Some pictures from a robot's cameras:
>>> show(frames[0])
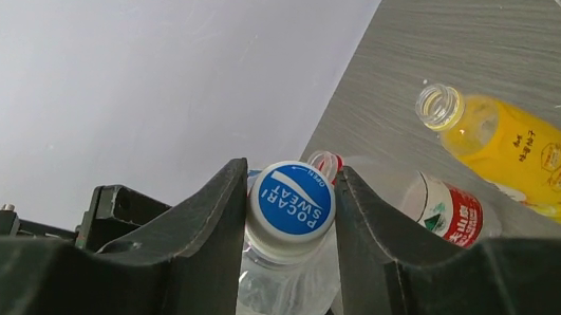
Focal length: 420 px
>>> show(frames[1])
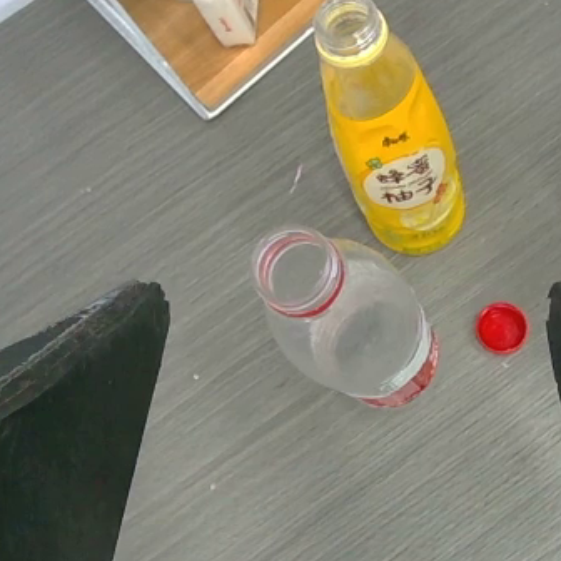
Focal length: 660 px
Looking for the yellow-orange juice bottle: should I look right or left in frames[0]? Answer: right
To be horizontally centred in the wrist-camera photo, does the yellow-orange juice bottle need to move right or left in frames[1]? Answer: left
